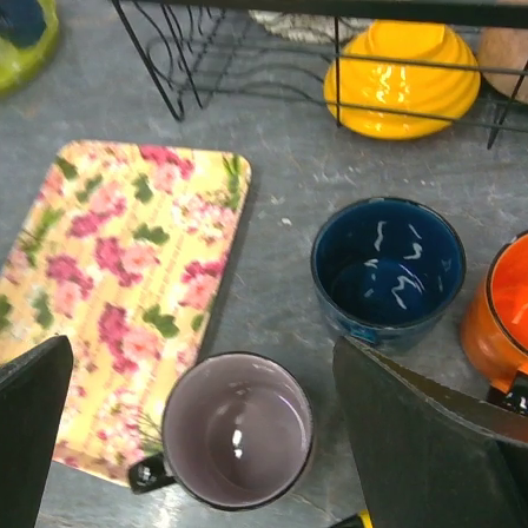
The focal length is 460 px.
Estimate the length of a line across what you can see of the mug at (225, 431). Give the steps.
True span ≈ 8.6 cm
Opposite edges: (211, 506), (241, 352)
Span in pixels = √((241 - 211)² + (506 - 352)²) = 157 px
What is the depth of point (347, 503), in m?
0.31
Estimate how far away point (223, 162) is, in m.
0.43
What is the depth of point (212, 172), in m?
0.44
